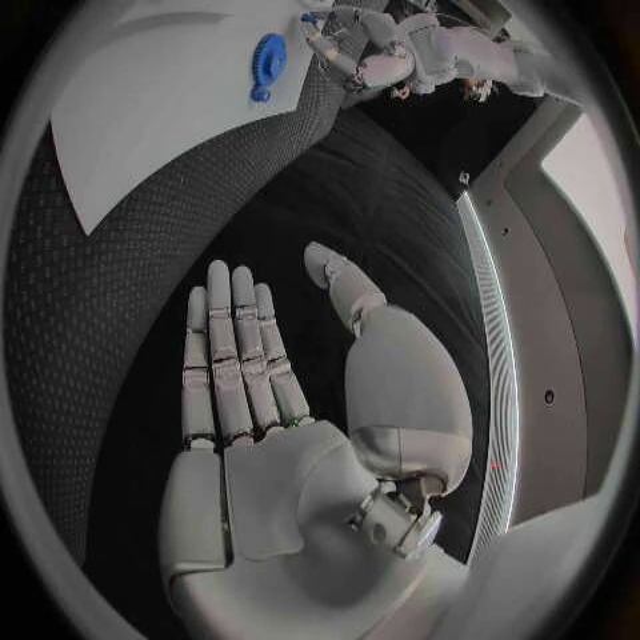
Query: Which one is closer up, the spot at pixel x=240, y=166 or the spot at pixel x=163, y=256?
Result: spot at pixel x=163, y=256
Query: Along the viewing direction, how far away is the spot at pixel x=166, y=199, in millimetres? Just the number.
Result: 138
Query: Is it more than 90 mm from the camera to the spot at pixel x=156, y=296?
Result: yes
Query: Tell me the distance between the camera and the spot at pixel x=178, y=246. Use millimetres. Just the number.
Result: 194
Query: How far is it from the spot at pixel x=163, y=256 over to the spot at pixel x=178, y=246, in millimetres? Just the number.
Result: 26
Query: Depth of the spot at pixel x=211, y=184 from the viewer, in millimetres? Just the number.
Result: 198
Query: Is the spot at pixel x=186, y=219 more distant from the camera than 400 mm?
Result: no
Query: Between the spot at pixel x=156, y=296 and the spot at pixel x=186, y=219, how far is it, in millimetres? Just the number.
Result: 94
